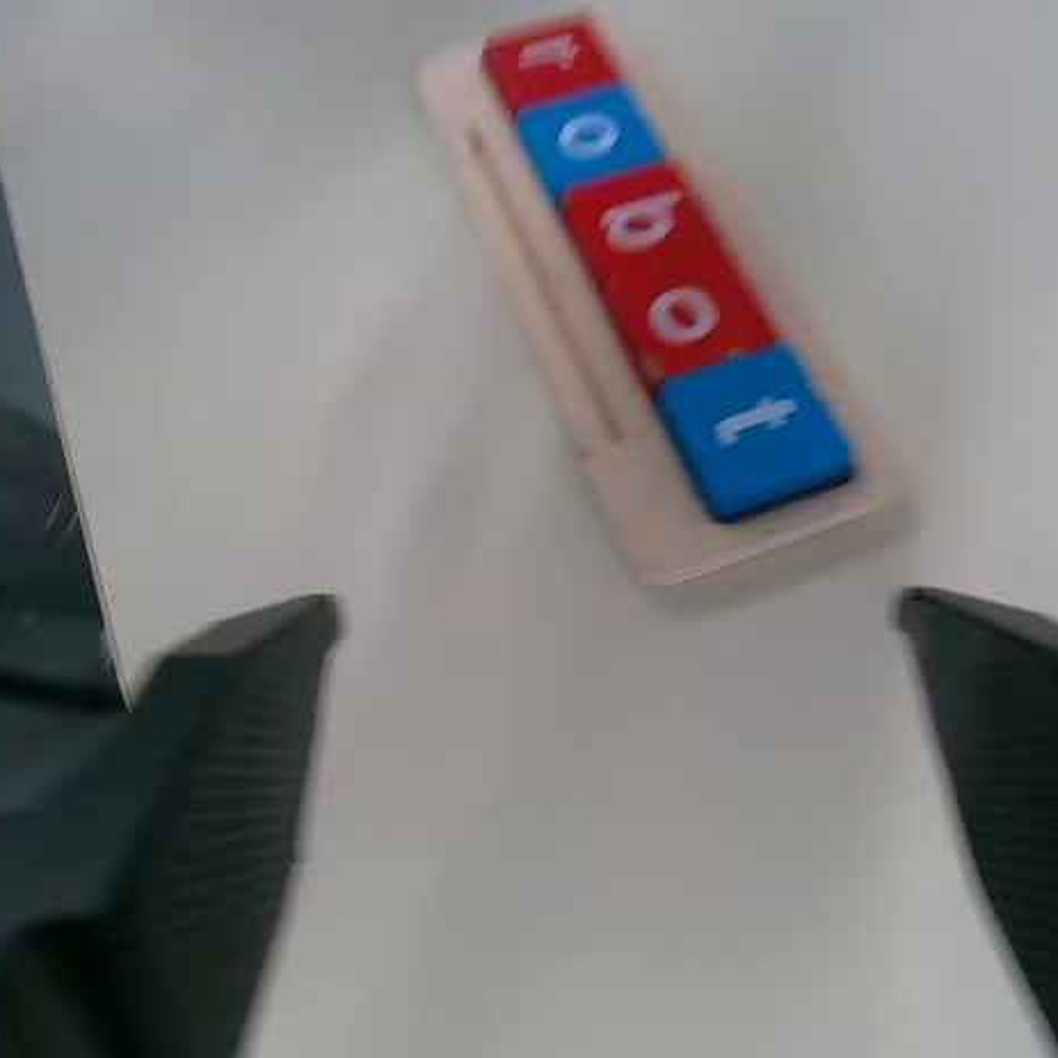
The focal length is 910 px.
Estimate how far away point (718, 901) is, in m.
0.160
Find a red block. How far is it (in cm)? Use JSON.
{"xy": [558, 58], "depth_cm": 23.7}
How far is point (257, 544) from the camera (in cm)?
19.8
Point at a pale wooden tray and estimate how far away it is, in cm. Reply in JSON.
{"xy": [670, 538], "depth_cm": 18.4}
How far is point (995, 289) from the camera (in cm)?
20.4
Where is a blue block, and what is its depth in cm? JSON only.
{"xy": [757, 435], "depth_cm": 18.0}
